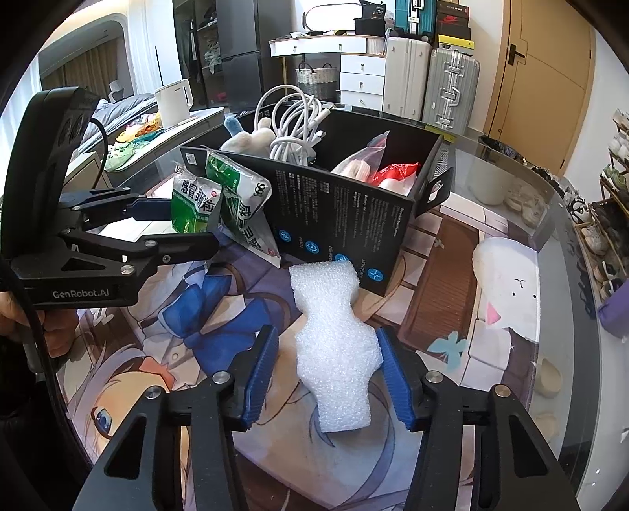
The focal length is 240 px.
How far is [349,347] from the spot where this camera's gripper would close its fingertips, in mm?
21

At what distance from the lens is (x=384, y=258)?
0.13 metres

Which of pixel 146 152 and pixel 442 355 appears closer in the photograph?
pixel 442 355

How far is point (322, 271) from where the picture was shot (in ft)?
0.46

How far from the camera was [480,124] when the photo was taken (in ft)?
4.98

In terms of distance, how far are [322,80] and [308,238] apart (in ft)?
6.71

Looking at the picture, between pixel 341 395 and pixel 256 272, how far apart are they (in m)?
0.10

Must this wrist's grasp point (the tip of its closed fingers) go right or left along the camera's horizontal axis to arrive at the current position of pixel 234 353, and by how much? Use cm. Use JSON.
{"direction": "left", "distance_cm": 5.4}

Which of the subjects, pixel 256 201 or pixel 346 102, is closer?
pixel 256 201

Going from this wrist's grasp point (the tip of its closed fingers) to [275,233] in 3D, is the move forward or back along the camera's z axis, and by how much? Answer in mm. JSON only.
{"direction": "forward", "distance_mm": 34}

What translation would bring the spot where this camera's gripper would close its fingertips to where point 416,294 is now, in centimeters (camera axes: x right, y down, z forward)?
(5.9, -2.2, 2.4)

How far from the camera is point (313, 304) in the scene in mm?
128

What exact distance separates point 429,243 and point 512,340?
102 millimetres

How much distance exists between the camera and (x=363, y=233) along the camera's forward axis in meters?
0.12

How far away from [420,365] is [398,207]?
0.07 metres

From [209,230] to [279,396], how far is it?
0.11 metres

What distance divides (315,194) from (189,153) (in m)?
0.11

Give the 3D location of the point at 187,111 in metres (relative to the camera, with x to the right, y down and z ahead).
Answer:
(-0.661, -0.767, 0.818)

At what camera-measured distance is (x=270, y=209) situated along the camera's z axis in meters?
0.15

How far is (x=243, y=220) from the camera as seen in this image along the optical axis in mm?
135

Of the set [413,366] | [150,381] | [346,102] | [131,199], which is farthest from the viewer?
[346,102]

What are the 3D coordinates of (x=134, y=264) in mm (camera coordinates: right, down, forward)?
(-98, -4, 94)

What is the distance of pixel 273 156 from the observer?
0.15m

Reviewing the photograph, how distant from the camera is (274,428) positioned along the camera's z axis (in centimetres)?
10.3

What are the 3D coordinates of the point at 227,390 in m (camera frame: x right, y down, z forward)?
(-0.032, 0.038, 0.067)

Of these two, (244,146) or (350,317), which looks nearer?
(350,317)

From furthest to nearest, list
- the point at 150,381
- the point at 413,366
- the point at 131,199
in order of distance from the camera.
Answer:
the point at 131,199
the point at 150,381
the point at 413,366
